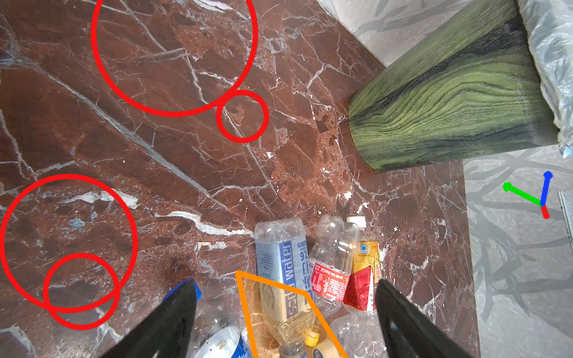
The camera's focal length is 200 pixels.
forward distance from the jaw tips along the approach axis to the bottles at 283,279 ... 9.1 cm
